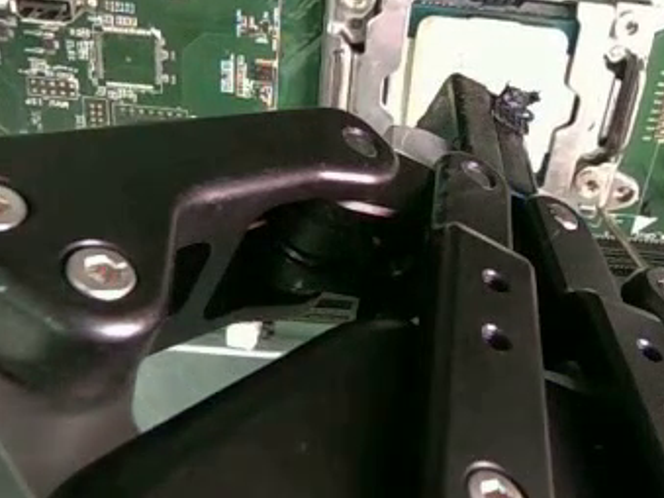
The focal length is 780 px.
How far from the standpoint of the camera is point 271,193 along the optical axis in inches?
3.82

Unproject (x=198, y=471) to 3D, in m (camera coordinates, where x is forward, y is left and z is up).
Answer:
(0.065, 0.010, -0.018)

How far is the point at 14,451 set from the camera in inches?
2.67

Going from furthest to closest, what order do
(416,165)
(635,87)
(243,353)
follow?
(243,353) > (635,87) > (416,165)

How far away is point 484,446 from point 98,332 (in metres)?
0.034

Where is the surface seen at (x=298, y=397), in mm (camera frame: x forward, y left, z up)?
(77, 3, -14)

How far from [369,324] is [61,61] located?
0.494ft

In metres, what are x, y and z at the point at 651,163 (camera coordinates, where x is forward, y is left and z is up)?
(0.211, -0.091, 0.024)

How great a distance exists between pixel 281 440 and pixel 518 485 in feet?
0.069

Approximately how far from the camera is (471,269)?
0.303 ft

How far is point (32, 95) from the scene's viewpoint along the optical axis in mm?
213

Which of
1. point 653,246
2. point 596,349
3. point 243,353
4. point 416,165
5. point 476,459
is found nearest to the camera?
point 476,459

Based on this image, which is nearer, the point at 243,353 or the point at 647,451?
the point at 647,451

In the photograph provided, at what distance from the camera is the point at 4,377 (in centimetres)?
7.2

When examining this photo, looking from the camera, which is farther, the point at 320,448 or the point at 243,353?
the point at 243,353

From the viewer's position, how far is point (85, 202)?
7.9cm

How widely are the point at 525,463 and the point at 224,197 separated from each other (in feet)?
0.146

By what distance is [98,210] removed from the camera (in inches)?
3.12

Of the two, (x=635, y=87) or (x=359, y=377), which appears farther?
(x=635, y=87)

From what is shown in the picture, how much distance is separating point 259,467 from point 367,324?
0.085 feet

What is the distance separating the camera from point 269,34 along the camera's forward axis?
19.8 centimetres

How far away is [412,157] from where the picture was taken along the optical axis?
12.7 cm
